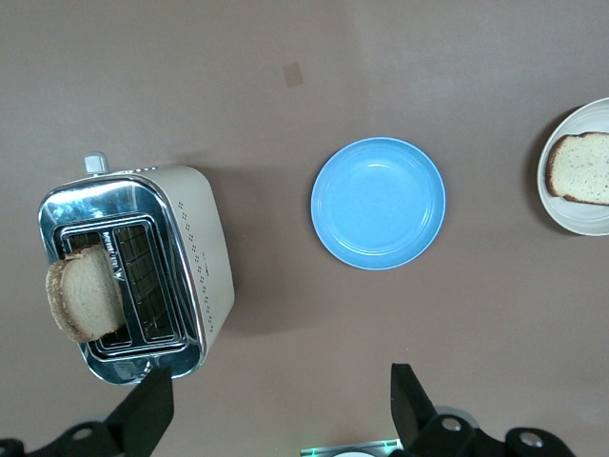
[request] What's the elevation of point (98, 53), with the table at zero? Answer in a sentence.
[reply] Measured up from the table, point (98, 53) is at 0.0 inches.
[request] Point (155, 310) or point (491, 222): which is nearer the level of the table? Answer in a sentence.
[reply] Of point (155, 310) and point (491, 222), point (491, 222) is lower.
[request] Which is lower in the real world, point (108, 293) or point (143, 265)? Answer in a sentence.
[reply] Of point (108, 293) and point (143, 265), point (143, 265) is lower.
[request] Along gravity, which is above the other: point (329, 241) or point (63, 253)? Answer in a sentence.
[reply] The one that's higher is point (63, 253).
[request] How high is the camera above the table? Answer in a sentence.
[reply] The lens's height over the table is 22.2 inches.
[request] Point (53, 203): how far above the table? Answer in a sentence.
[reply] Point (53, 203) is 7.2 inches above the table.
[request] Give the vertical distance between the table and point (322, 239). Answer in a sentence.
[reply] Point (322, 239) is 0.9 inches above the table.
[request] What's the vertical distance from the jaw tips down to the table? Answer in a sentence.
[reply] To bring its tips level with the table, the hand must descend 16.5 inches.
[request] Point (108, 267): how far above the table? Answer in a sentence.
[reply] Relative to the table, the height of point (108, 267) is 6.8 inches.
